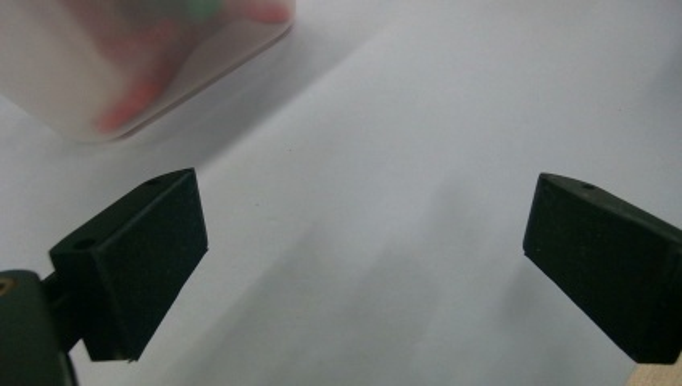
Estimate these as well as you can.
Operator: Say whether pixel (608, 230) sits closer to the lens than pixel (271, 335) does.
A. No
B. Yes
Robot: B
Operator: If I'm looking through this camera, how far away is pixel (32, 32)?
A. 11.1 cm
B. 7.3 cm
Robot: A
Operator: Distance of pixel (195, 356) relative to pixel (427, 370)?
A. 7.7 cm
B. 12.8 cm
Robot: A
Operator: checking depth order, pixel (195, 356) or pixel (243, 222) nearer the camera?
A. pixel (243, 222)
B. pixel (195, 356)
Robot: B
